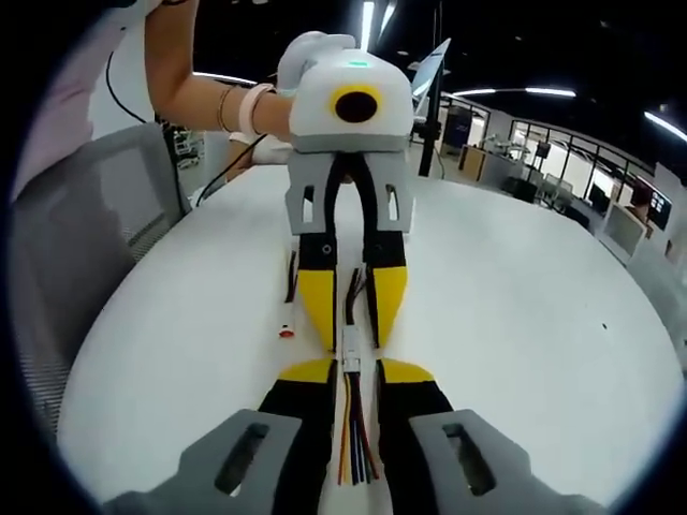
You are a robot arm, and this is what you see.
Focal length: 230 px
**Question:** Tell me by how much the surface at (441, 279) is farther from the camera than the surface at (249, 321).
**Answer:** 59 millimeters

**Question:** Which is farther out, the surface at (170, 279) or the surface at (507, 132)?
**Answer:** the surface at (507, 132)

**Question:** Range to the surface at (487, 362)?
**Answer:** 132 millimeters

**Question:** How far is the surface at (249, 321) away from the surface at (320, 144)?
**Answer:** 129 millimeters

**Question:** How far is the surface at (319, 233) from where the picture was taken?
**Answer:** 131 millimeters

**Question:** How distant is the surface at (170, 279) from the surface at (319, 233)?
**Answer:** 163 millimeters

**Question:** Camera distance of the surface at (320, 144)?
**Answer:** 125 millimeters

